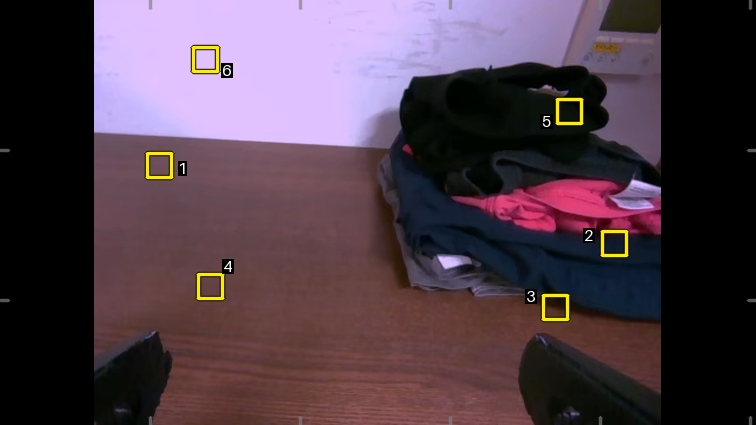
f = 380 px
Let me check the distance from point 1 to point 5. About 495 mm
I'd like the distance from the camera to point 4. About 330 mm
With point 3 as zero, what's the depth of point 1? About 145 mm
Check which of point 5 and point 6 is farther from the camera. Point 6
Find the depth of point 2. About 365 mm
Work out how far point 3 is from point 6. About 537 mm
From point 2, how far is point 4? About 366 mm
